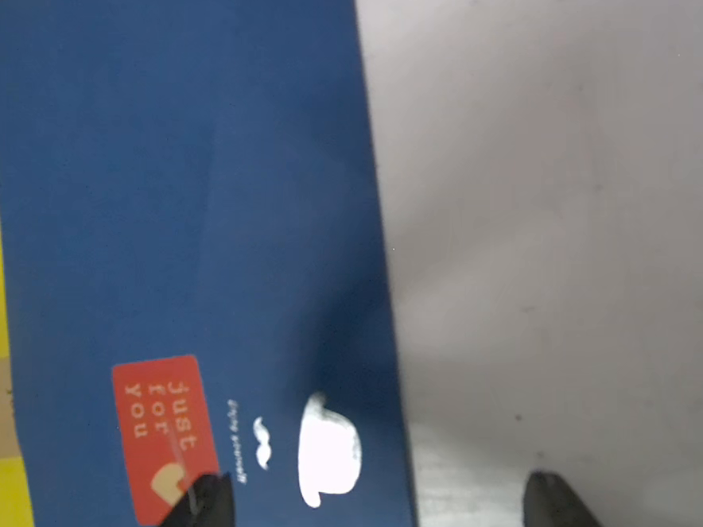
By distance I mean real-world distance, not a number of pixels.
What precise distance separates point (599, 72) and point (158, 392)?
0.119 m

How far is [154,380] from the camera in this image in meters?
0.138

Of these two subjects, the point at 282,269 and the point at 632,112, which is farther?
the point at 282,269

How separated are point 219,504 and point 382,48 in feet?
0.266

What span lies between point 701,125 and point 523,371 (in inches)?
1.87

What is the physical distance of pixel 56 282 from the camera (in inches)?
5.83

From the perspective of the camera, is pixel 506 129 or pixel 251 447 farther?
pixel 251 447

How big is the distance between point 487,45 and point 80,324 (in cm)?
12.1

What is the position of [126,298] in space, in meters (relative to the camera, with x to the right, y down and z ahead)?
(-0.056, 0.007, 0.138)

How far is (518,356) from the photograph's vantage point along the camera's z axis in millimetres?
98

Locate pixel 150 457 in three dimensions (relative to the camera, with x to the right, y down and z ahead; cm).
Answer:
(-5.0, 4.5, 14.3)

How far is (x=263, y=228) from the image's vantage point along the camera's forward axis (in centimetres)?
11.8

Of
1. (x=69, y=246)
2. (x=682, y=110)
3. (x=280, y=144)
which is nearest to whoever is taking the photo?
(x=682, y=110)

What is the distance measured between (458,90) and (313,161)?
0.107ft

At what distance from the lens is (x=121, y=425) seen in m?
0.145

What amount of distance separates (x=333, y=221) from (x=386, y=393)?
0.112ft

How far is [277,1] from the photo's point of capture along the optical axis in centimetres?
10.7

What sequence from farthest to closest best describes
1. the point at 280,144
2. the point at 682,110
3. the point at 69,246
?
the point at 69,246, the point at 280,144, the point at 682,110

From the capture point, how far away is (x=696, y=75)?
7.6cm

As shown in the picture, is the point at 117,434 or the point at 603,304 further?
the point at 117,434

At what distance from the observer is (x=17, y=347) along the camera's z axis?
6.25 inches

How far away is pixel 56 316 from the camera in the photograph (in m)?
0.150

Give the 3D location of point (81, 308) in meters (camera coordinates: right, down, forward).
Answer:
(-0.071, 0.010, 0.145)
